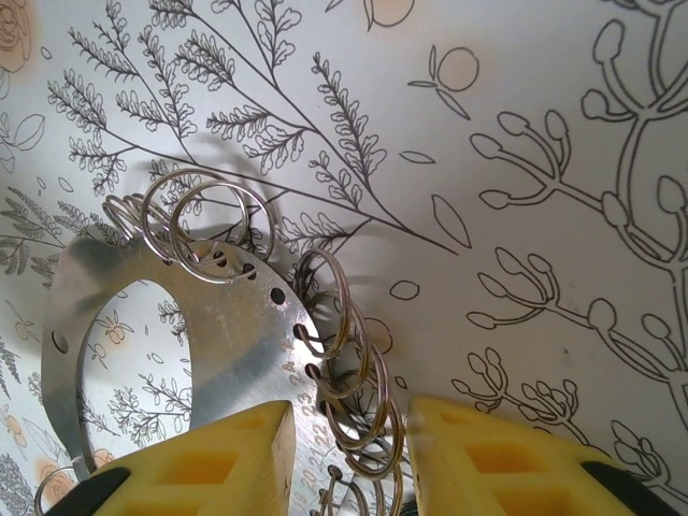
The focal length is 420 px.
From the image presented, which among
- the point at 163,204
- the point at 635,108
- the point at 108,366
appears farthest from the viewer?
the point at 108,366

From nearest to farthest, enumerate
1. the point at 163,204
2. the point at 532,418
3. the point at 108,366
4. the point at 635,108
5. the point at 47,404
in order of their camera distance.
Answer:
the point at 635,108 < the point at 532,418 < the point at 163,204 < the point at 108,366 < the point at 47,404

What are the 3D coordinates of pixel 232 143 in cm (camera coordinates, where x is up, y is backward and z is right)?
(2.6, -9.5, -2.6)

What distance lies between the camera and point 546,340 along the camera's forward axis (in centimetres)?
7.5

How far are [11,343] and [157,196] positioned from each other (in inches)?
5.05

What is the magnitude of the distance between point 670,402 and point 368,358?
2.16 inches

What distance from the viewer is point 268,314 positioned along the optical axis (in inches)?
4.10

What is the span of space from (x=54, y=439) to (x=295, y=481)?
137 mm

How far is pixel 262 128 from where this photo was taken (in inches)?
3.56

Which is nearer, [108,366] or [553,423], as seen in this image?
[553,423]

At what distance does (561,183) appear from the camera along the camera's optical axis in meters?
0.067

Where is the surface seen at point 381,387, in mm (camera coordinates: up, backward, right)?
(-29, -94, 8)

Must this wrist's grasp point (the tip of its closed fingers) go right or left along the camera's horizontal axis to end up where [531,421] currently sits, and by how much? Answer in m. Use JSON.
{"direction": "right", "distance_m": 0.035}

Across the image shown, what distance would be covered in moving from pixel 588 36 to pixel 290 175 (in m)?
0.058

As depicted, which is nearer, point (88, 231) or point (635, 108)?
point (635, 108)

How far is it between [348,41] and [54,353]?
15.8 cm

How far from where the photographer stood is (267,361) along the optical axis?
0.358 feet

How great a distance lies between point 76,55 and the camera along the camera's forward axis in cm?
11.1

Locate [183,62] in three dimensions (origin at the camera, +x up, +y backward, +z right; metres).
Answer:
(0.045, -0.095, -0.037)

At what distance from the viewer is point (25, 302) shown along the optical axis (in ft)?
0.534

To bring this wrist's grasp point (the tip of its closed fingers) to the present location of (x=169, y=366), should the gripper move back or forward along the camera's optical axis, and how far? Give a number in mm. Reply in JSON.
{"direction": "forward", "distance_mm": 37}

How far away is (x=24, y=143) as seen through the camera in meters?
0.133

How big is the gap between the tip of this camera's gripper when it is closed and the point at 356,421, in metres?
0.009

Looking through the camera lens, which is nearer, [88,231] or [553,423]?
[553,423]

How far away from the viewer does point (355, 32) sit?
76 mm

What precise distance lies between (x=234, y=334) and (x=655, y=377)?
3.61 inches

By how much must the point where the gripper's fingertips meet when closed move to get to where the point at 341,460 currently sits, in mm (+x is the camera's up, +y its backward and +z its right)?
(-16, -13, -3)
